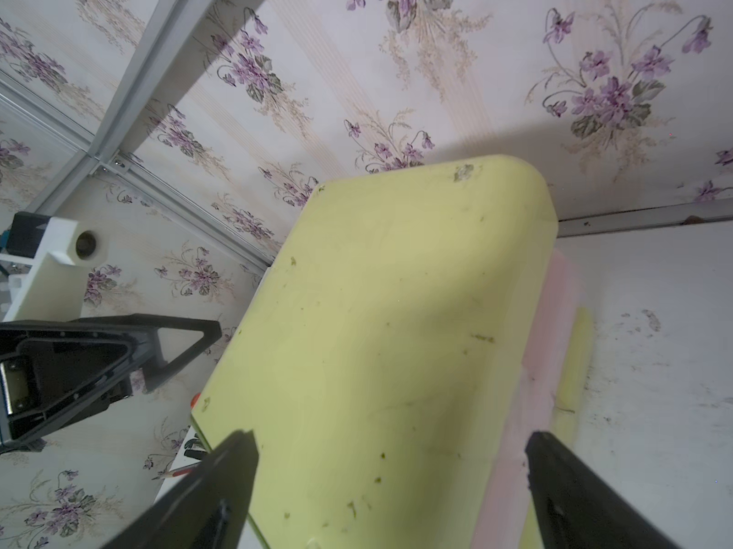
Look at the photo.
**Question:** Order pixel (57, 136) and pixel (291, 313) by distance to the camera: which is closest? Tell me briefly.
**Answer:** Pixel (291, 313), it seems.

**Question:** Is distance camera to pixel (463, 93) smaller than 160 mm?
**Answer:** no

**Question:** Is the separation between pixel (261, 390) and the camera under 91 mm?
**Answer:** no

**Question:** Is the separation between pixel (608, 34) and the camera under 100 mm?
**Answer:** no

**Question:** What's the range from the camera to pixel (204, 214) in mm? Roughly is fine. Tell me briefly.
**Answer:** 717 mm.

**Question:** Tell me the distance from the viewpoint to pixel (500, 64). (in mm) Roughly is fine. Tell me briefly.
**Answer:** Estimated at 275 mm.

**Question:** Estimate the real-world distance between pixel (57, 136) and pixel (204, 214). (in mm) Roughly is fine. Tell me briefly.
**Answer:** Straight line: 252 mm.

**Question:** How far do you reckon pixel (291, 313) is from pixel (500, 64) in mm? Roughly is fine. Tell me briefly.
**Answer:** Approximately 275 mm.

